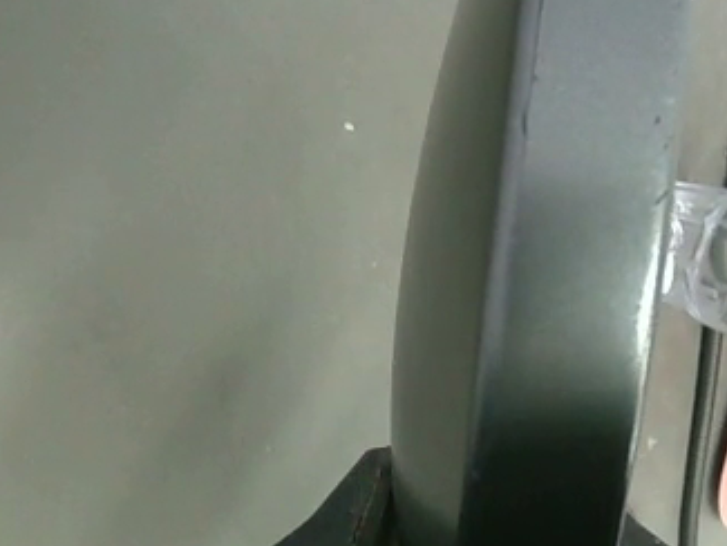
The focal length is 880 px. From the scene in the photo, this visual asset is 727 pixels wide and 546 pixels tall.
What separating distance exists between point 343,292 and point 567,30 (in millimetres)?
295

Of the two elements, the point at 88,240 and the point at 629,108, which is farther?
the point at 88,240

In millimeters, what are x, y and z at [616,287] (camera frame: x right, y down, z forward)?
(21, 1, 71)

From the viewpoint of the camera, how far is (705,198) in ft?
1.536

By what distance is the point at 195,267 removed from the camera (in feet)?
1.037

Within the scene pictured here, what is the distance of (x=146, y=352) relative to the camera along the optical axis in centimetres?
31.3

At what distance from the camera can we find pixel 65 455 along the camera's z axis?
30.3 cm

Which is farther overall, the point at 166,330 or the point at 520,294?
the point at 166,330

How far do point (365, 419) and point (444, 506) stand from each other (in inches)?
12.46

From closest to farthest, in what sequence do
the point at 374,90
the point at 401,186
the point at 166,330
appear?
1. the point at 166,330
2. the point at 374,90
3. the point at 401,186

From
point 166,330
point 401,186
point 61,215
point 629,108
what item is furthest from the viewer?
point 401,186

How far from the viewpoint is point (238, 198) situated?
0.320 m

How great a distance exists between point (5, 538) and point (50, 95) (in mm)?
144

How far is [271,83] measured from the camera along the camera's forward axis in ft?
1.036

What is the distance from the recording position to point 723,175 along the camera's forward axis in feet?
1.815

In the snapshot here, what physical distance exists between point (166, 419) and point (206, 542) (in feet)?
0.205

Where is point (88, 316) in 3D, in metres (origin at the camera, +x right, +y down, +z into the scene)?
(-0.088, 0.015, 0.295)

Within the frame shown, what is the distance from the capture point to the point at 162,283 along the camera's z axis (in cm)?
30.9

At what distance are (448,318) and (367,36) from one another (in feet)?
0.886

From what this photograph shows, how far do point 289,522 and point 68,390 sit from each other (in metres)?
0.127

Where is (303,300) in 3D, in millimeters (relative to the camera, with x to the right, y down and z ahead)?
(-23, 12, 352)

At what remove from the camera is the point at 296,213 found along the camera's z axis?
1.111 feet

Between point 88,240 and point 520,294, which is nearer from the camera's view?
point 520,294
